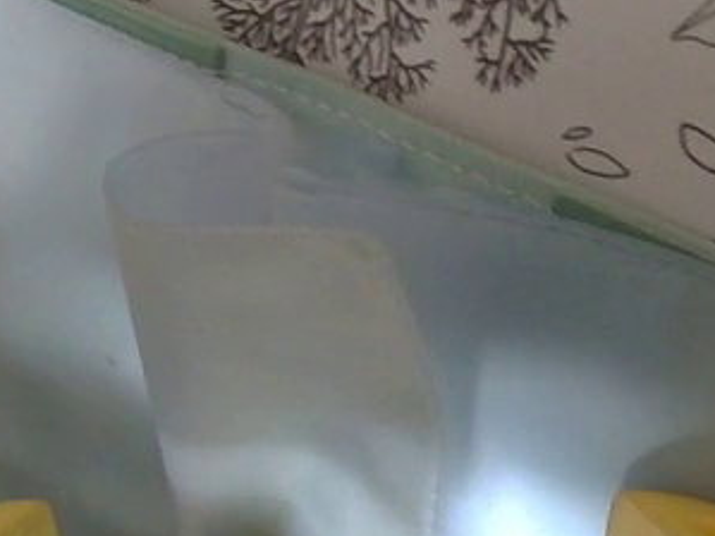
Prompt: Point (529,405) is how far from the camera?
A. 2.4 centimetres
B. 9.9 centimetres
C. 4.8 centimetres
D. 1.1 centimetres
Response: B

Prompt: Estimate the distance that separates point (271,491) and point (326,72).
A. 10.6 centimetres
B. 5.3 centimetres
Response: B

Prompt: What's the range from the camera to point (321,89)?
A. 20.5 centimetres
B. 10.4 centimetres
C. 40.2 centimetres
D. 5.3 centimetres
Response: B

